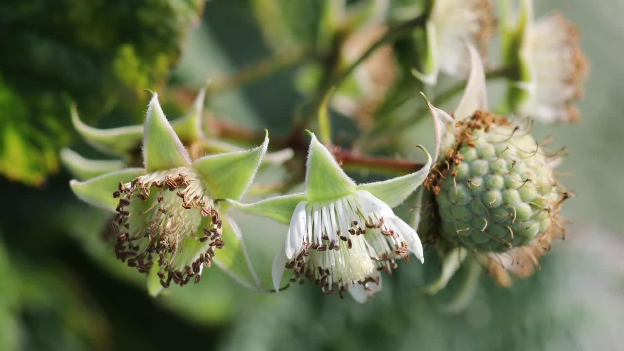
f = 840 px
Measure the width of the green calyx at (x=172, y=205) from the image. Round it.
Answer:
2 centimeters
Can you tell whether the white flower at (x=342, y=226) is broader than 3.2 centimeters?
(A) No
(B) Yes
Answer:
(A)
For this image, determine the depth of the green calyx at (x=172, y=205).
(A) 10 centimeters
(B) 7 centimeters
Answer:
(B)
